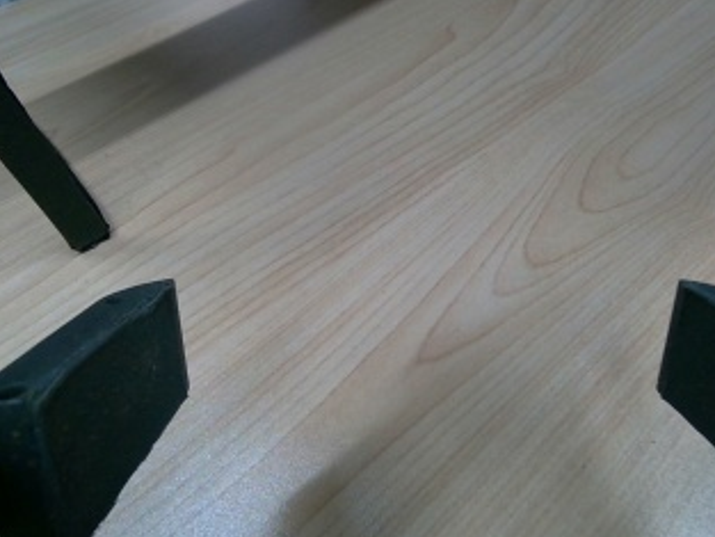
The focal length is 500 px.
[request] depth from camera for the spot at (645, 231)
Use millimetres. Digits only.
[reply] 249
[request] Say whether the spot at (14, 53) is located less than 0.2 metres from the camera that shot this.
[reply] nope
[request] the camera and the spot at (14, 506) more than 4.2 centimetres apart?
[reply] yep
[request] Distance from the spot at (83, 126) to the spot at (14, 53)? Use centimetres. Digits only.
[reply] 17.8
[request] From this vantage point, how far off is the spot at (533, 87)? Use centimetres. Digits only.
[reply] 34.0
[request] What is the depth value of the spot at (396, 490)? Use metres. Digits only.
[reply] 0.183
